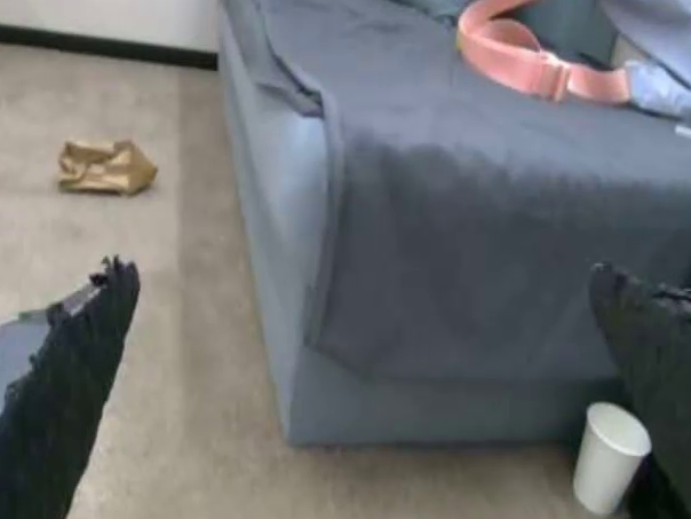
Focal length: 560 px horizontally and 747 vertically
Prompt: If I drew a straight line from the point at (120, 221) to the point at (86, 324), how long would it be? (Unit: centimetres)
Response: 101.0 centimetres

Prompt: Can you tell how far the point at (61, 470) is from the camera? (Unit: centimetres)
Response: 7.9 centimetres

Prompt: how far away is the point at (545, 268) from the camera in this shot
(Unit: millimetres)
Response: 595 millimetres

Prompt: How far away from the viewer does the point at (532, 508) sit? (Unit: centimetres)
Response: 68.7 centimetres

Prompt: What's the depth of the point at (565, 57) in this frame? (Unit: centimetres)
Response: 112.2 centimetres

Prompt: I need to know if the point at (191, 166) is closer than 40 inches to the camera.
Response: no

